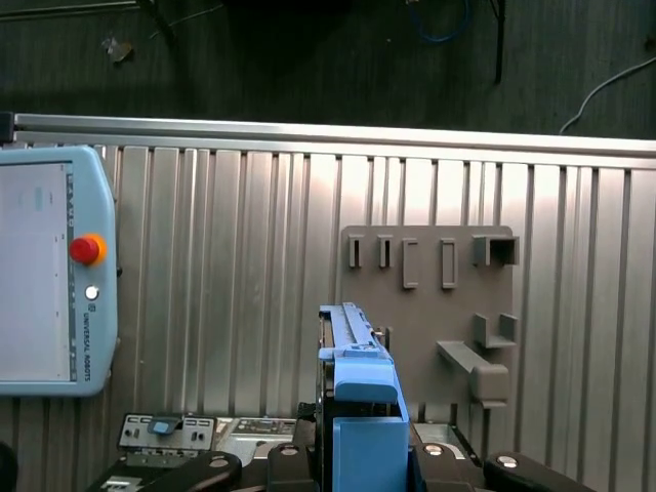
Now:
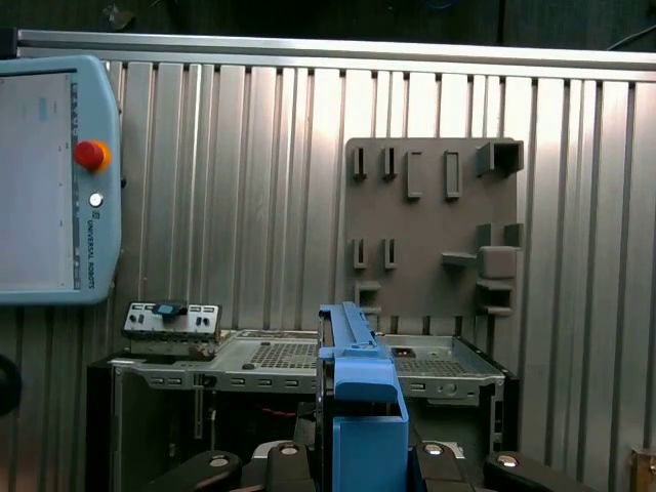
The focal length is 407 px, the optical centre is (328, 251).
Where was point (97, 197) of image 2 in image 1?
[93, 290]
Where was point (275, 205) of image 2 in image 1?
[271, 291]
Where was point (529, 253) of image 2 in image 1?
[524, 345]
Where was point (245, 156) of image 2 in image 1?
[241, 242]
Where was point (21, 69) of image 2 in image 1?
[18, 160]
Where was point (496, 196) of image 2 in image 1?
[492, 285]
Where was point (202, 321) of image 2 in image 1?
[198, 436]
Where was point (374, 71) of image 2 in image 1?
[370, 156]
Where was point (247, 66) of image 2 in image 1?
[243, 150]
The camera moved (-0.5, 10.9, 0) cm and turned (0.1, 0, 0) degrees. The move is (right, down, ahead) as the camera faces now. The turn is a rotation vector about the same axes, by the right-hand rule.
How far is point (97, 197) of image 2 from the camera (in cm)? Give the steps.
Same point in image 1: (93, 290)
Lens distortion: small
Corrected for the turn = (93, 290) rotated by (-0.1, 0, 0) degrees = (93, 291)
Parallax in y = 291 - 197 = 94 px
Pixels from centre = 291 - 251 = 40 px
Depth = (focal length * move down - pixels from centre * move ahead) / parallax = (407 * 10.9 - 40 * 0) / 94 = (4436.3 - 0) / 94 = 4436.3 / 94 = 47.2 cm
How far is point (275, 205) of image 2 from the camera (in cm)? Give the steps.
Same point in image 1: (271, 291)
Lens distortion: small
Corrected for the turn = (271, 291) rotated by (-0.1, 0, 0) degrees = (271, 292)
Parallax in y = 292 - 205 = 87 px
Pixels from centre = 292 - 251 = 41 px
Depth = (focal length * move down - pixels from centre * move ahead) / parallax = (407 * 10.9 - 41 * 0) / 87 = (4436.3 - 0) / 87 = 4436.3 / 87 = 51.0 cm
